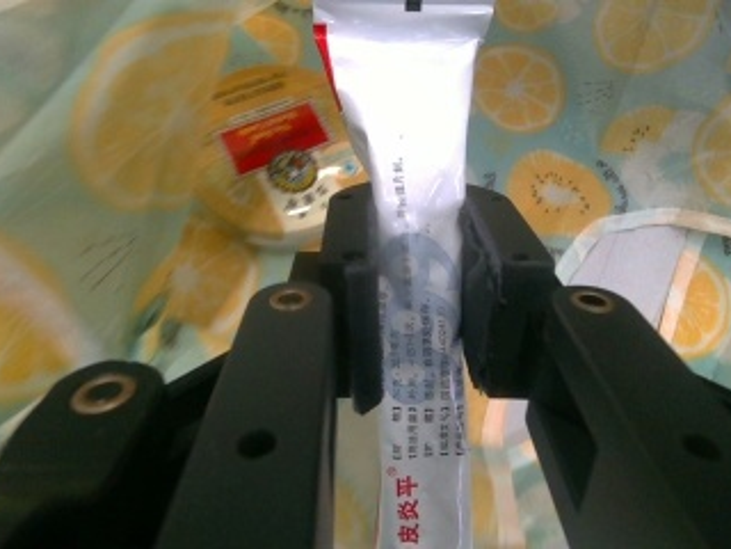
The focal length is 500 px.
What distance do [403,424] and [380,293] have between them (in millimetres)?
24

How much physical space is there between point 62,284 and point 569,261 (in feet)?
0.592

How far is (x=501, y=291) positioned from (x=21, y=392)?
11.7 centimetres

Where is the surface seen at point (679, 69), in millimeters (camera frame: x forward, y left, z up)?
(205, -134, 87)

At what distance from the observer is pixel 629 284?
0.210 metres

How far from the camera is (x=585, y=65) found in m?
0.231

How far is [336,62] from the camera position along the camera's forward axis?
8.8 cm

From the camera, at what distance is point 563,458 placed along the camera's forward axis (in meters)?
0.075

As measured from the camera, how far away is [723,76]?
0.198 metres

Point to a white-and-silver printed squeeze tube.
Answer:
(412,172)

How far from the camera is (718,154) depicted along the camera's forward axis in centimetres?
20.6

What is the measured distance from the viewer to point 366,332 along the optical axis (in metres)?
0.085

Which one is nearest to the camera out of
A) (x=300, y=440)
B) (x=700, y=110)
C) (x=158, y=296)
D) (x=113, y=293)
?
(x=300, y=440)

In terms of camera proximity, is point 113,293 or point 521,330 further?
point 113,293

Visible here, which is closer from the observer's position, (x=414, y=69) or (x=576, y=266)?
(x=414, y=69)

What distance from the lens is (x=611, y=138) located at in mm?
223

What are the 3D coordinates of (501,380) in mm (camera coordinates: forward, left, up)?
(88, -24, -19)
